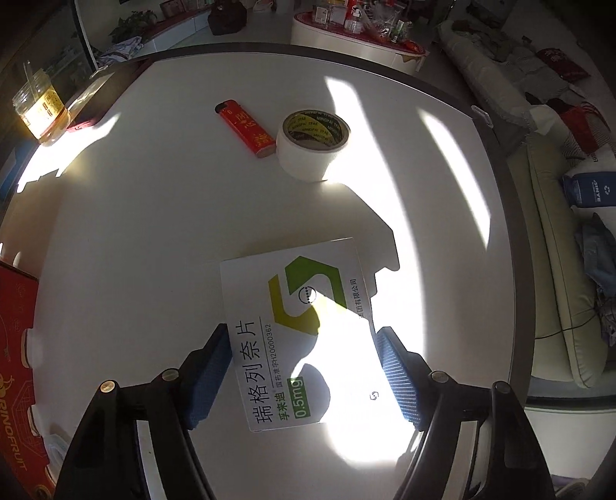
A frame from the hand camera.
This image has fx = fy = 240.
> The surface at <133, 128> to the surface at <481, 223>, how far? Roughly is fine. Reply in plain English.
It comes to 0.34 metres.
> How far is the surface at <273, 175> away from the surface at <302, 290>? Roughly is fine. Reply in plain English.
0.09 metres or so.
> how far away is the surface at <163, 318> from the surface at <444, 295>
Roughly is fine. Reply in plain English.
It comes to 0.18 metres.
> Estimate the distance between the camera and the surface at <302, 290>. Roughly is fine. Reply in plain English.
The depth is 0.11 metres.
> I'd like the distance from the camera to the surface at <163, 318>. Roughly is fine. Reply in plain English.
Roughly 0.12 metres from the viewpoint.
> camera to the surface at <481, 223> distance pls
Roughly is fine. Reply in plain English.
Roughly 0.16 metres from the viewpoint.
